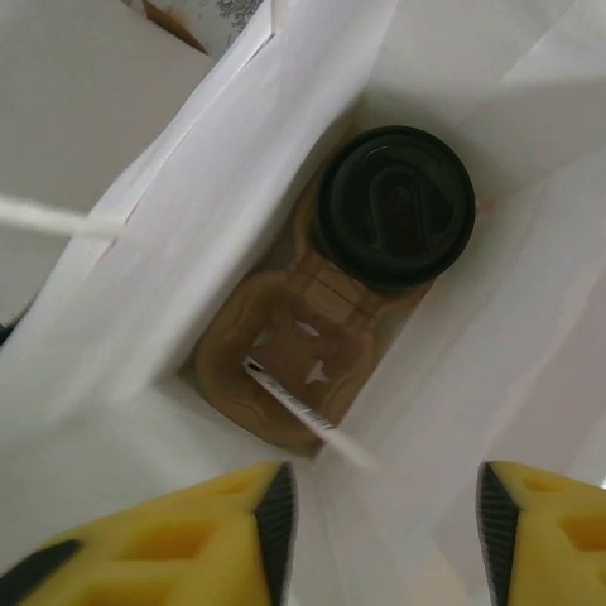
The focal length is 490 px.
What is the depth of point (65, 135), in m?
0.30
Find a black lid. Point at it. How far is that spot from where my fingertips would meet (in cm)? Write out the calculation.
Where the fingertips would meet: at (387, 483), depth ~ 9.4 cm
Black lid: at (394, 208), depth ~ 25.9 cm
Ahead = object depth - fingertip depth = 25.9 - 9.4 = 16.5 cm
Right of the fingertips ~ 0.7 cm
Down from the fingertips ~ -8.4 cm
Straight-line distance = sqrt(ahead**2 + right**2 + down**2) = sqrt(16.5**2 + 0.7**2 + (-8.4)**2) = 18.5 cm
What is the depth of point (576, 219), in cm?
20.1
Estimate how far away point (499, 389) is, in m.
0.19
